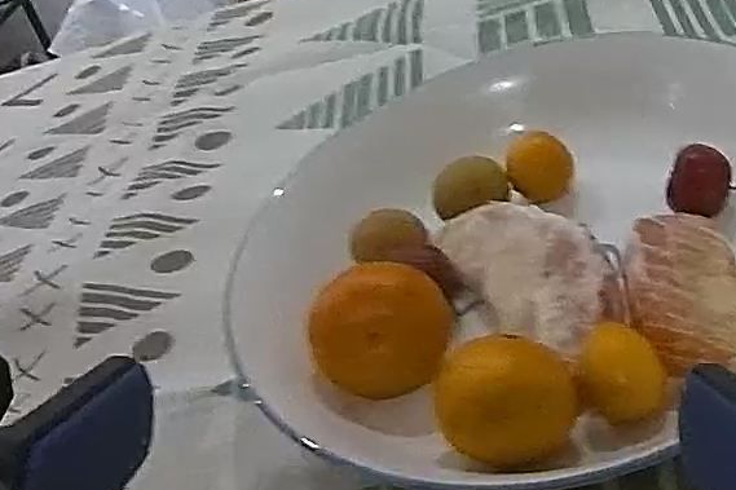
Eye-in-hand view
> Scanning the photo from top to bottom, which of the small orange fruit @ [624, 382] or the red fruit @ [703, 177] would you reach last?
the small orange fruit
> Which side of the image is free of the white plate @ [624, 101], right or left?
left
